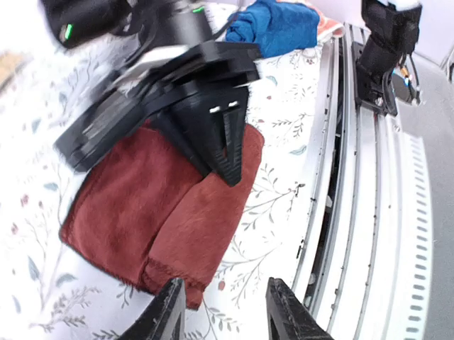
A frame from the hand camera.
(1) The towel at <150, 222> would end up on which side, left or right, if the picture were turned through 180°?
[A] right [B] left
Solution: A
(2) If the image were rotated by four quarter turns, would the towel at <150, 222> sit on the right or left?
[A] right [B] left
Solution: B
